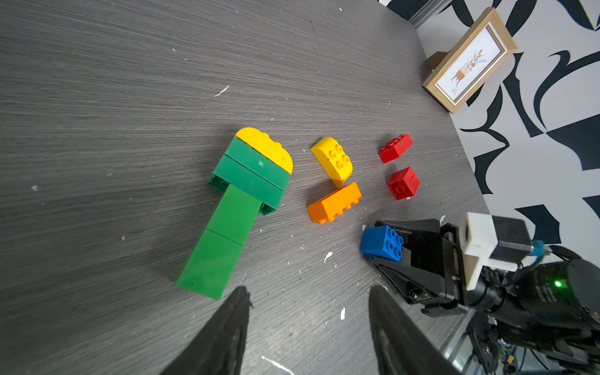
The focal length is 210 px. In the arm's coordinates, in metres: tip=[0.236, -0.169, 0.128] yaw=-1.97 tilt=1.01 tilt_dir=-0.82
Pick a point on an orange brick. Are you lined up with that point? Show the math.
Orange brick: pixel (330, 206)
Spot straight below the gripper: (233, 290)
Error right in the picture: about 0.084 m
Error up in the picture: about 0.076 m
Picture right, in the arm's axes = (cos(yaw), sin(yaw)) = (cos(-1.97), sin(-1.97)) = (-0.389, -0.921)
Picture up, in the arm's axes = (-sin(yaw), cos(yaw)) = (0.921, -0.389)
Move = error right * picture right + error up * picture up = 0.084 * (-0.389, -0.921) + 0.076 * (0.921, -0.389) = (0.037, -0.107) m
New position = tip + move = (0.236, -0.169) + (0.037, -0.107) = (0.273, -0.276) m
Length of the move = sqrt(0.037^2 + (-0.107)^2) = 0.113 m
Lined up (within 0.02 m)? 0.113 >= 0.02, so no
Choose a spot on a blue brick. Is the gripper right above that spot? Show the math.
Blue brick: pixel (382, 241)
Spot straight below the gripper: (233, 290)
Error right in the picture: about 0.163 m
Error up in the picture: about 0.047 m
Picture right, in the arm's axes = (cos(yaw), sin(yaw)) = (cos(-1.97), sin(-1.97)) = (-0.389, -0.921)
Picture up, in the arm's axes = (-sin(yaw), cos(yaw)) = (0.921, -0.389)
Move = error right * picture right + error up * picture up = 0.163 * (-0.389, -0.921) + 0.047 * (0.921, -0.389) = (-0.020, -0.168) m
New position = tip + move = (0.236, -0.169) + (-0.020, -0.168) = (0.216, -0.337) m
Length of the move = sqrt((-0.020)^2 + (-0.168)^2) = 0.169 m
Lined up (within 0.02 m)? 0.169 >= 0.02, so no
